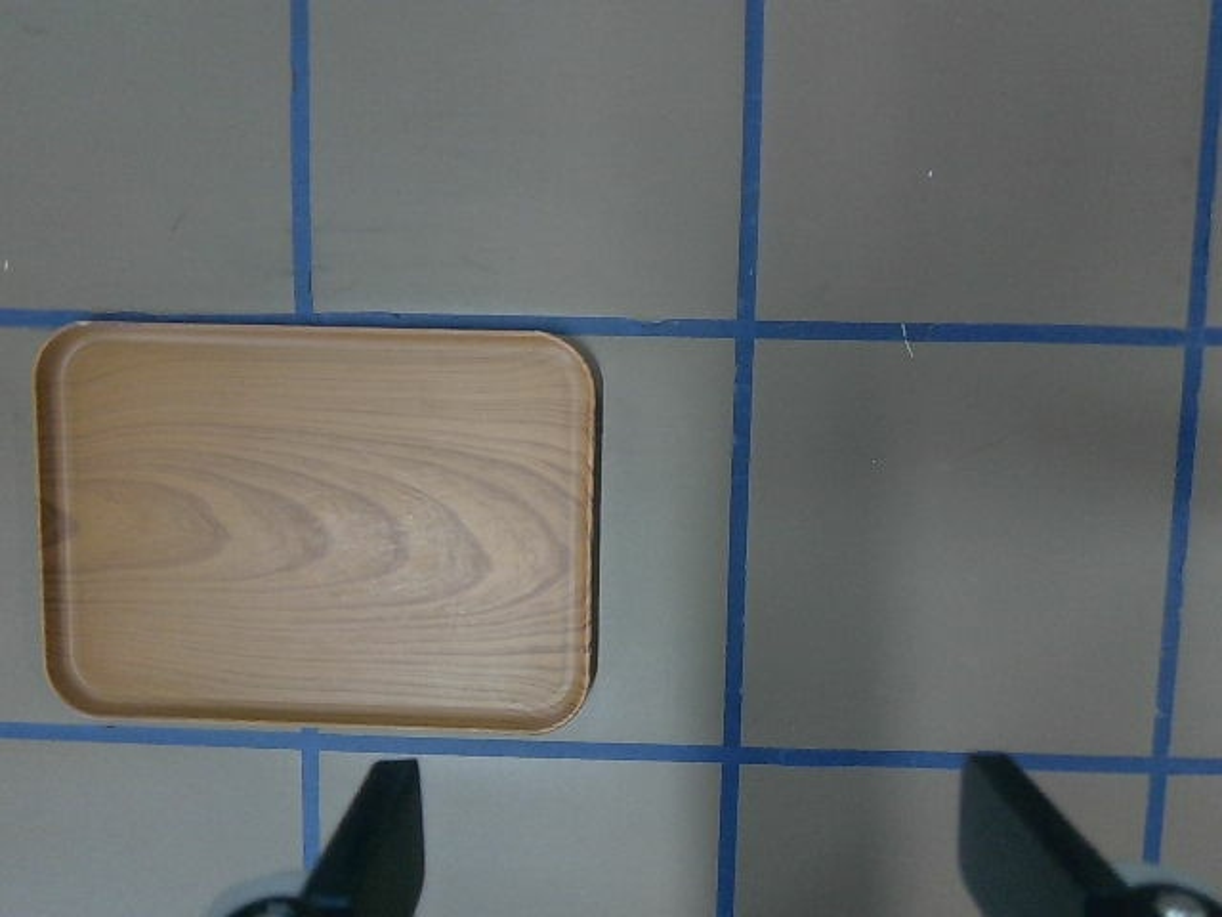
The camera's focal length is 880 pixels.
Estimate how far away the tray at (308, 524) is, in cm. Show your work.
Real span ~ 31.3 cm
Edge pixels: (43, 521), (591, 533)
Apparent span = sqrt((591 - 43)**2 + (533 - 521)**2) = 548 px
Distance from the camera = focal length * real span / apparent span = 880 * 31.3 / 548 = 50.3 cm
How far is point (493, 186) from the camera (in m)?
0.482
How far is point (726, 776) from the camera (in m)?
0.509
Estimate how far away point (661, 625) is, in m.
0.502
